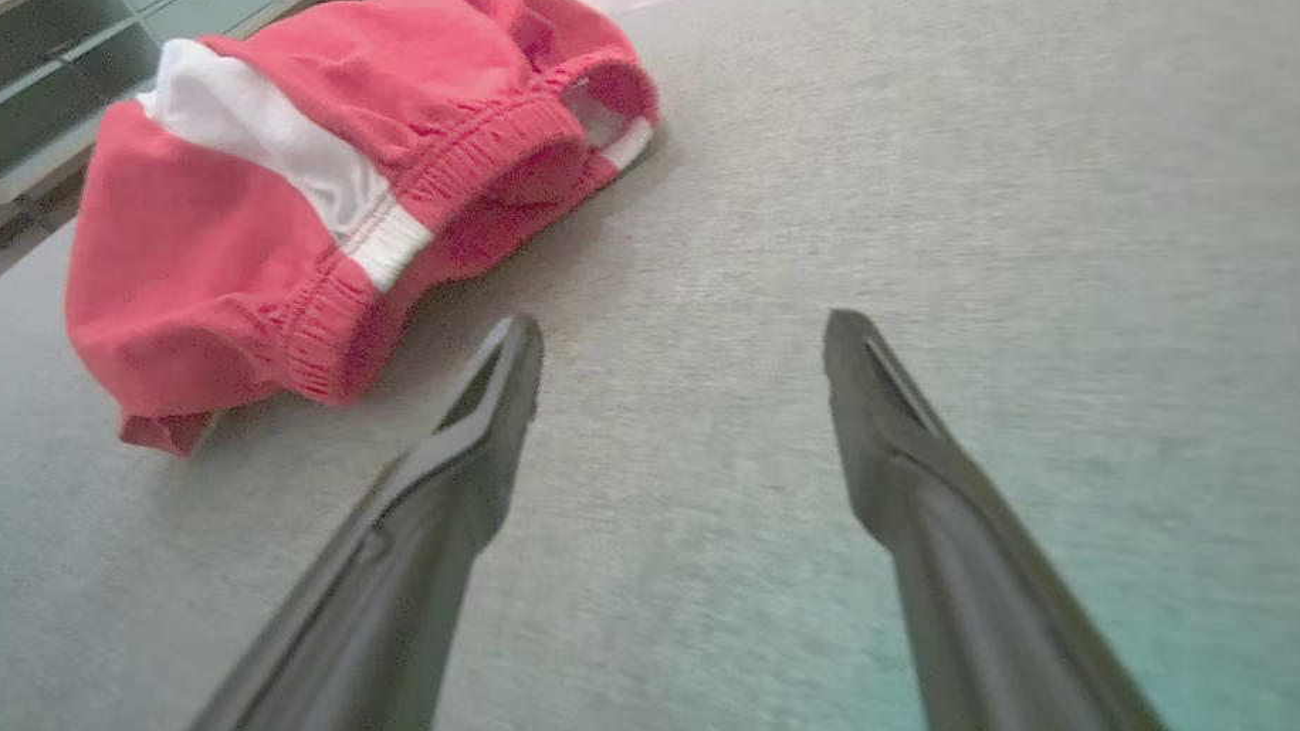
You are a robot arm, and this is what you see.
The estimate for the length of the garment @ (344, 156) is 18 cm.
